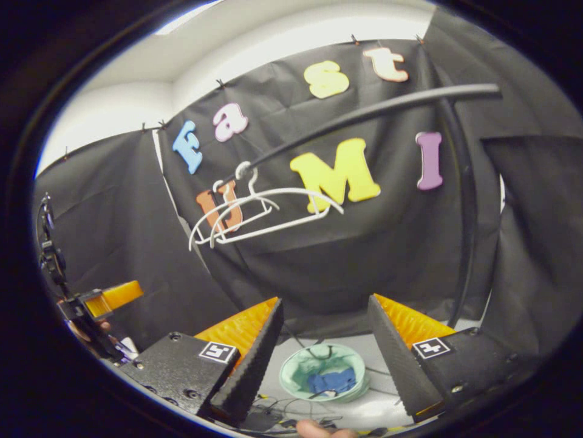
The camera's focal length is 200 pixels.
How much is the distance from pixel column 366, row 340 to the pale green round hamper seen at column 323, row 371? I need it in m. Format: JSON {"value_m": 0.426}
How much is the distance from pixel column 277, row 259 to pixel column 235, row 265? I need it in m. Format: JSON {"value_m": 0.304}
How much is the distance from pixel column 396, row 294 to pixel column 321, row 362? I need it in m. Format: JSON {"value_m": 0.616}
How much is the distance from pixel column 393, row 228 to pixel column 484, row 246? I need it in m. Format: JSON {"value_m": 0.554}
How far is pixel column 396, row 294 from me, looking through this camera? I need it in m. Format: JSON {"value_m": 0.948}
quick q: the pale green round hamper seen at column 323, row 371 under 0.5 meters from the cam? Format: JSON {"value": false}
Camera distance of pixel column 393, row 228? I need it in m. Format: JSON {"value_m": 0.826}
